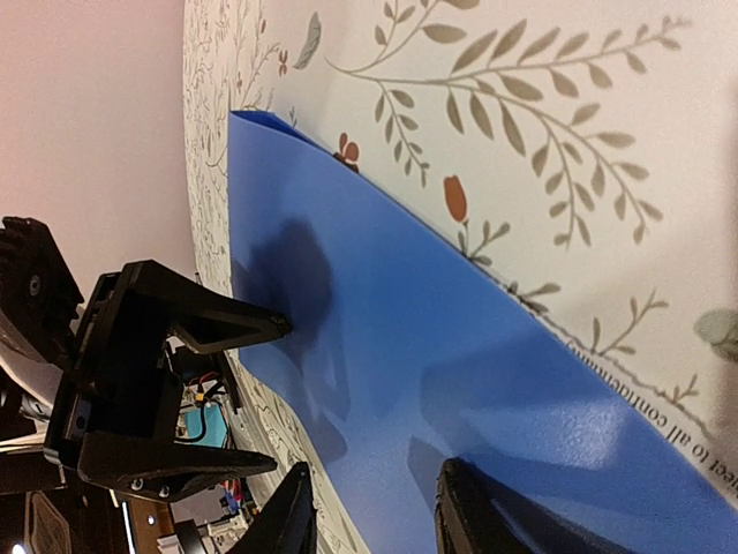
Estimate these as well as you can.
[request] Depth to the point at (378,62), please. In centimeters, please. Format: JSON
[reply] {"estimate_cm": 9.0}
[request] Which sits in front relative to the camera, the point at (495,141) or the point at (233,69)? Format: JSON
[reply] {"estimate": "point at (495,141)"}
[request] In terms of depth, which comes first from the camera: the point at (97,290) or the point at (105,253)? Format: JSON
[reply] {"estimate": "point at (97,290)"}
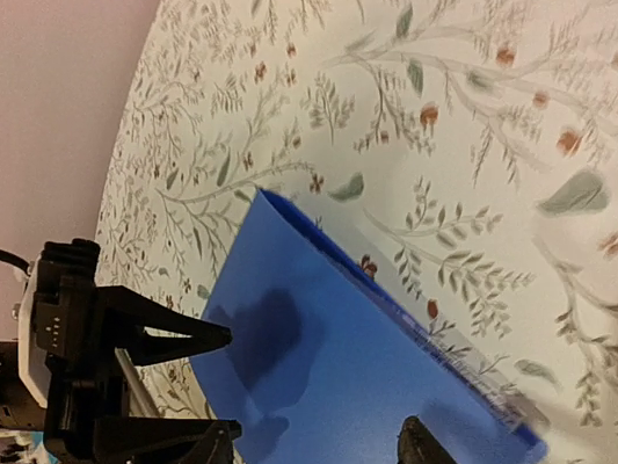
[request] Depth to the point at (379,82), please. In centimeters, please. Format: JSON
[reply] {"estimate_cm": 22.7}
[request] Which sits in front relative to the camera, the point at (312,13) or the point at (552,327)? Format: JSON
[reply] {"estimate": "point at (552,327)"}
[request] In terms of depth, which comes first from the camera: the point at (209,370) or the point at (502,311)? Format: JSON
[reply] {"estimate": "point at (502,311)"}
